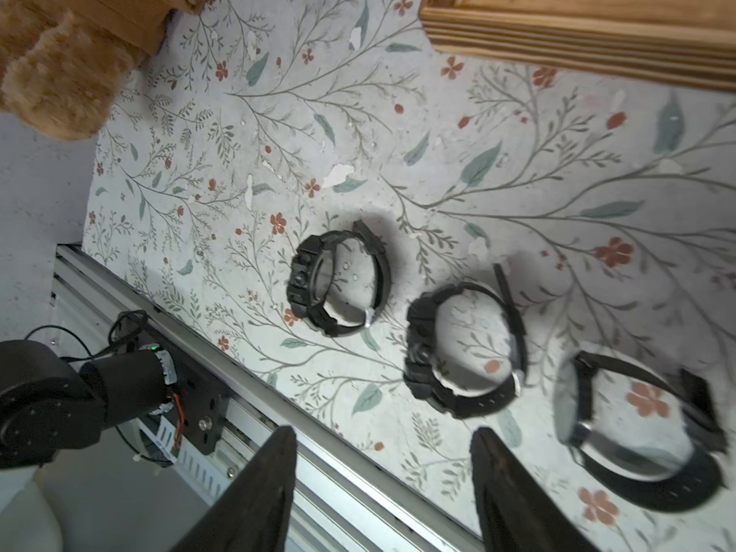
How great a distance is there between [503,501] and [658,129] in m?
0.184

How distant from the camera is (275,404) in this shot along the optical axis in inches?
11.10

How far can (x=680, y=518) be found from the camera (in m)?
0.149

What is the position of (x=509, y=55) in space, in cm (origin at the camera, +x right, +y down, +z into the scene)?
(8.4, -12.2, 17.7)

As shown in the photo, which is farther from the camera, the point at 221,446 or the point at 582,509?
the point at 221,446

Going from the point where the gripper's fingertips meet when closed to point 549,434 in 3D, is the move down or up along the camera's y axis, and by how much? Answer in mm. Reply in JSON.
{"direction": "down", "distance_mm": 38}

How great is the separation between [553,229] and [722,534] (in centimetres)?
15.8

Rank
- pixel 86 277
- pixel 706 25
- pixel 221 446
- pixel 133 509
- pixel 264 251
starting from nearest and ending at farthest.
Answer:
pixel 706 25 → pixel 264 251 → pixel 221 446 → pixel 133 509 → pixel 86 277

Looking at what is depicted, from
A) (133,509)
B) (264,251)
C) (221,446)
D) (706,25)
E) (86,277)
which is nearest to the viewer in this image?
(706,25)

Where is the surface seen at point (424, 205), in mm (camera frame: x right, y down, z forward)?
(39, -45, 210)

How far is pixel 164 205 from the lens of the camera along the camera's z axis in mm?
358

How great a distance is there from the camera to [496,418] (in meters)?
0.190

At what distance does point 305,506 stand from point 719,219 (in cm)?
32.7

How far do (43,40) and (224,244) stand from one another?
226mm

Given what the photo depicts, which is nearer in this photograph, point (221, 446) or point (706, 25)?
point (706, 25)

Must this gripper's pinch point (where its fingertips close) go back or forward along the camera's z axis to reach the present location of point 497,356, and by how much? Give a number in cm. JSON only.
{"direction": "forward", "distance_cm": 9.3}

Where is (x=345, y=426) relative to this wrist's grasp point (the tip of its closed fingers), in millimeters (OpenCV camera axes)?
(-23, 60, 149)

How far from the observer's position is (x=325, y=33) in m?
0.247

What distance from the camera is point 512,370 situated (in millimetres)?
168

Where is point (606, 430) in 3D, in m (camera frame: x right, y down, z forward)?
(0.131, 0.078, 0.163)

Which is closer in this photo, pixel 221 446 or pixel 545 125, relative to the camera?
pixel 545 125

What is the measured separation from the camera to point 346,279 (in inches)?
9.53

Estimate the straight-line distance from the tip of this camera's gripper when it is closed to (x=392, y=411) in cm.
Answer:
13.7

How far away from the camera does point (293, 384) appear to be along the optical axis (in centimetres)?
27.1

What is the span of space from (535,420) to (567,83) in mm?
183

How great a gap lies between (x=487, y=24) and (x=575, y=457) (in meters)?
0.218

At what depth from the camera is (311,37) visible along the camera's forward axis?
25.4 cm
